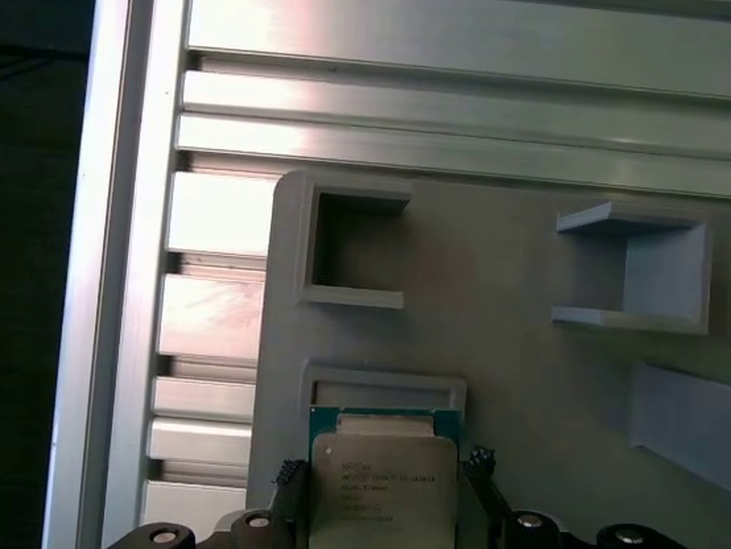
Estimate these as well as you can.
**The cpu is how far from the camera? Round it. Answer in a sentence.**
The camera sees the cpu at a depth of 15 cm.

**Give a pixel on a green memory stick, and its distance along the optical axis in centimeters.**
I'd need a view that shows the green memory stick, and this one doesn't.

